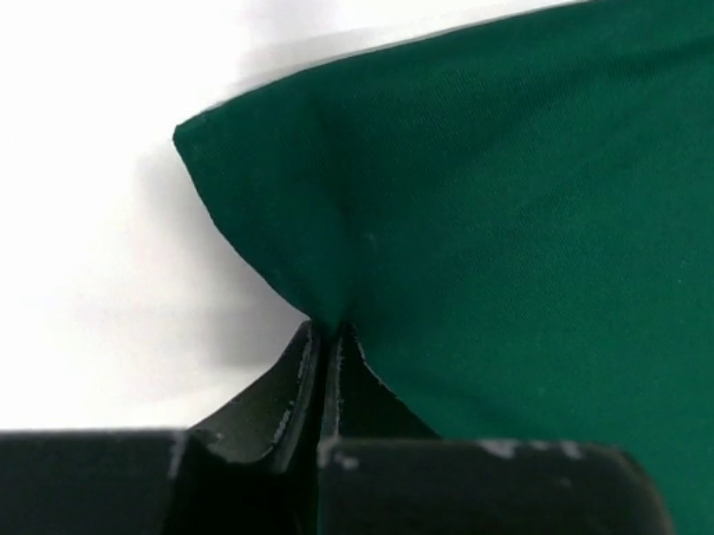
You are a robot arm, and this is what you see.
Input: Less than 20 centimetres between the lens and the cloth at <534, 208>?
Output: Yes
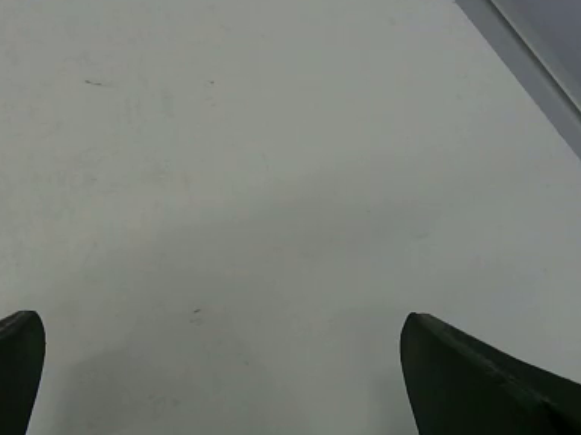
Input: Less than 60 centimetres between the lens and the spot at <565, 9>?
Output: Yes
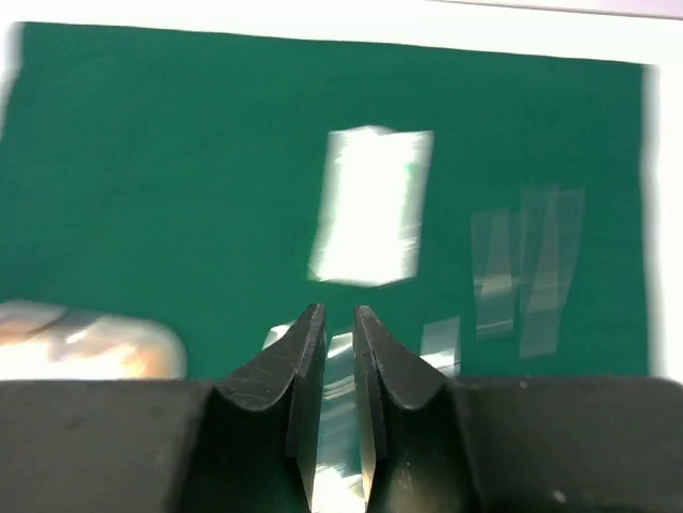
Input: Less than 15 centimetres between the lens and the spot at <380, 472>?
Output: Yes
